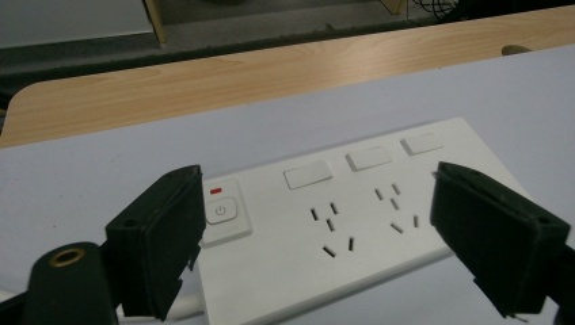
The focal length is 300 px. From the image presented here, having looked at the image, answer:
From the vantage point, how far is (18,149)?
0.706ft

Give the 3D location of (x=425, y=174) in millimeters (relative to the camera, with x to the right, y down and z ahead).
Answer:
(92, 8, 197)

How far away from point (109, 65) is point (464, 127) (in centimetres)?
139.4

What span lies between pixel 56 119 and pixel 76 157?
0.08m

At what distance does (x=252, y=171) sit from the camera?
19.0 centimetres

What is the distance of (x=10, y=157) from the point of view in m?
0.21

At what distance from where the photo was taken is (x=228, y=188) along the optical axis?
18.0 cm

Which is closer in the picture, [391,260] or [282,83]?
[391,260]

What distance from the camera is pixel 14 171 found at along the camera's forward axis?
20.5 cm

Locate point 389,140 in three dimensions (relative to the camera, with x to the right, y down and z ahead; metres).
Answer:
(0.073, -0.016, 0.212)

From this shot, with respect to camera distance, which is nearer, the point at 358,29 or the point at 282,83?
the point at 282,83

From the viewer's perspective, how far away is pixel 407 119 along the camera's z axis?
25.8 centimetres

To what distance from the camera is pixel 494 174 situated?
202 millimetres

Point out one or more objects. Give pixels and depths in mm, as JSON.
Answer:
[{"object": "power button", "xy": [221, 210], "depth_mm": 171}, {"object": "white strip", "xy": [353, 217], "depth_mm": 177}, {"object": "small red light", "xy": [217, 190], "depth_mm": 178}]

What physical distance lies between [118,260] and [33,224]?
0.17 m

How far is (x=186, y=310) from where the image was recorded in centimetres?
15.7

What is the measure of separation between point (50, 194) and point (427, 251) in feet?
0.80

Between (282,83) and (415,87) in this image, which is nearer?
(415,87)
